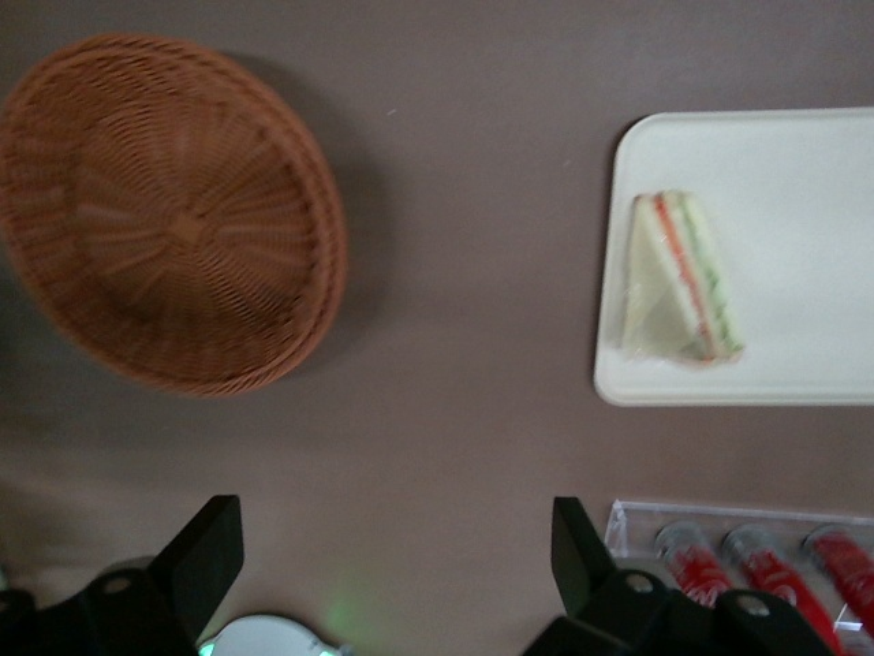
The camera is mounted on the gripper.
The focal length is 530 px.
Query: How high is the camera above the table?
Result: 468 mm
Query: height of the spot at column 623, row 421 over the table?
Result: 0 mm
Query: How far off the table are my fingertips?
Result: 341 mm
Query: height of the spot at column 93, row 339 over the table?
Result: 46 mm
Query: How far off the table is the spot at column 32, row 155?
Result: 36 mm
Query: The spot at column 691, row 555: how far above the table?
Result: 45 mm
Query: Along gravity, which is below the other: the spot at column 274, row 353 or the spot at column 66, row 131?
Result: the spot at column 66, row 131
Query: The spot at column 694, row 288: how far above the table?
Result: 72 mm
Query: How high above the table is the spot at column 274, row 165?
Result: 15 mm
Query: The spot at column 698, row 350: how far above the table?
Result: 105 mm
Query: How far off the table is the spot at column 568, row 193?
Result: 0 mm
